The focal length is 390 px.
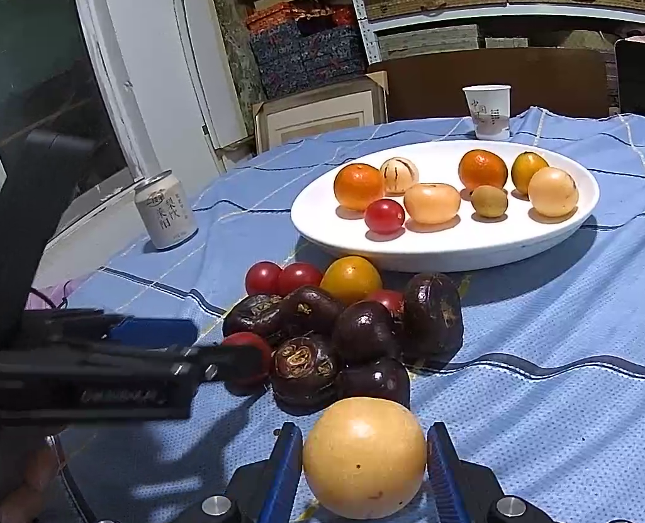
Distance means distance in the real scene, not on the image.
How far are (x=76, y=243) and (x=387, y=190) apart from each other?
4.192ft

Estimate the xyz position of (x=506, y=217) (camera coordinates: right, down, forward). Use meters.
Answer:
(0.145, -0.040, 0.287)

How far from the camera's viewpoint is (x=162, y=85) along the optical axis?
1.415 metres

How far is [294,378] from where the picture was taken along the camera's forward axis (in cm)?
17.5

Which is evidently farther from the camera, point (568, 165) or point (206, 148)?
point (206, 148)

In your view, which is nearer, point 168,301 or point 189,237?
point 168,301

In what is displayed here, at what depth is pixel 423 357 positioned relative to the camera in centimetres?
18.8

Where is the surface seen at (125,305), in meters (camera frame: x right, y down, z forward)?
(-0.206, 0.037, 0.367)

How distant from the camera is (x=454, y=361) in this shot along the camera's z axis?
0.179 m

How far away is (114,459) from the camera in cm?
17.9

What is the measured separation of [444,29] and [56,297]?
4.923ft

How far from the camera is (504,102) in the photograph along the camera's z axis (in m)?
0.500

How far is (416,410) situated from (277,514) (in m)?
0.098

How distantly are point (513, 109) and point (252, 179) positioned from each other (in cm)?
105.8

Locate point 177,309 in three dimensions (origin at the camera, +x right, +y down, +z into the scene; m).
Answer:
(-0.125, 0.037, 0.316)

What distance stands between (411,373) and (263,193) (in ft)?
1.356

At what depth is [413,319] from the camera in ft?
0.575

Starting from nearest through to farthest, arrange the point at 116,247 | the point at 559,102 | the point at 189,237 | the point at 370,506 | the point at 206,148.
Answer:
the point at 370,506 < the point at 189,237 < the point at 559,102 < the point at 116,247 < the point at 206,148

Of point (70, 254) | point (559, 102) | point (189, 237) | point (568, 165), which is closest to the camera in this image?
point (568, 165)

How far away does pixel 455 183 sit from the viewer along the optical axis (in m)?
0.370

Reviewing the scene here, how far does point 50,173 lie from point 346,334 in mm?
142

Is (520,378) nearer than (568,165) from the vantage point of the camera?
Yes

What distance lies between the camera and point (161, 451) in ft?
0.584
